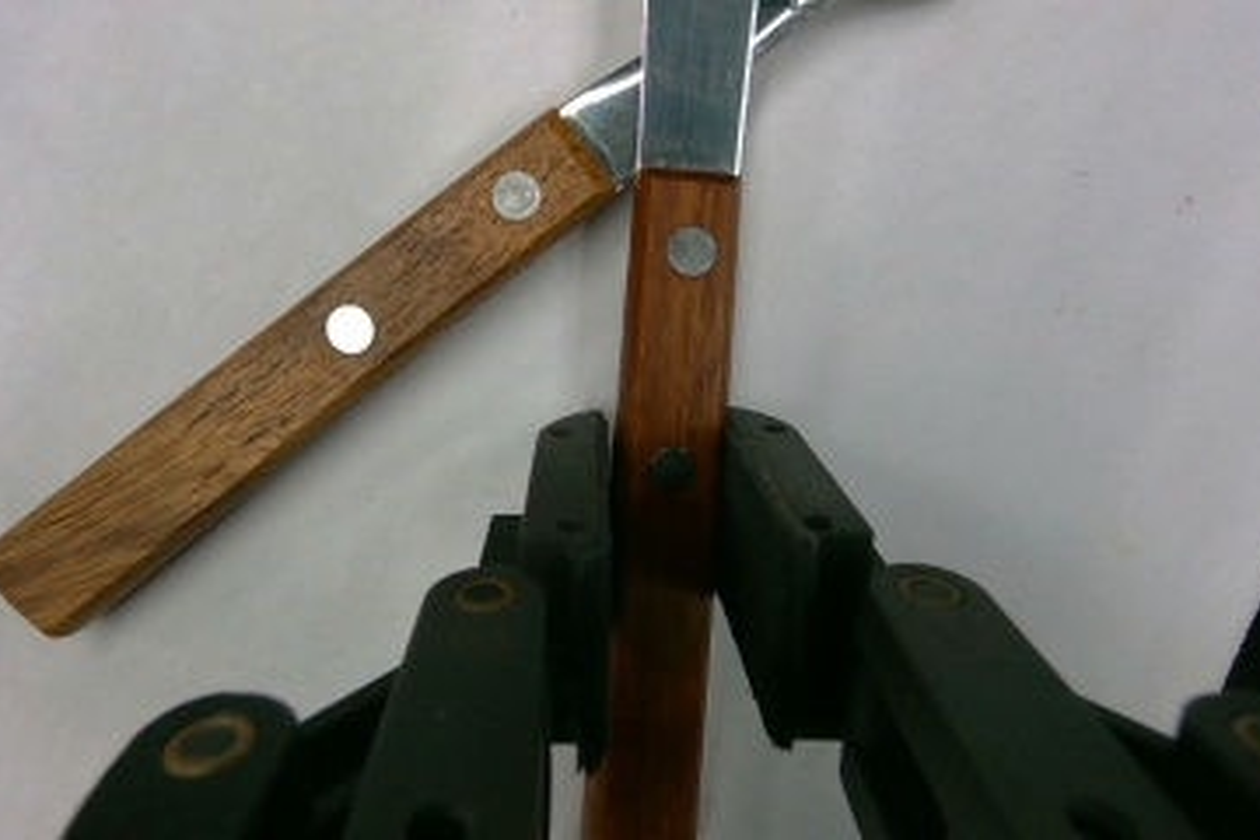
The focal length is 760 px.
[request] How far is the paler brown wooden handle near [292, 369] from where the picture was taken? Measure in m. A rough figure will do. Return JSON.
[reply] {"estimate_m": 0.10}
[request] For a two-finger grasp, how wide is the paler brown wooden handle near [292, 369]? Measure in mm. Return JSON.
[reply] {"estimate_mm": 14}
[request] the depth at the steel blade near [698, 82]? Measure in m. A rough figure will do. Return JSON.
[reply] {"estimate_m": 0.09}
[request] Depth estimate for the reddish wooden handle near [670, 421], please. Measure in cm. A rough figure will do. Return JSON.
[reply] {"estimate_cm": 9}
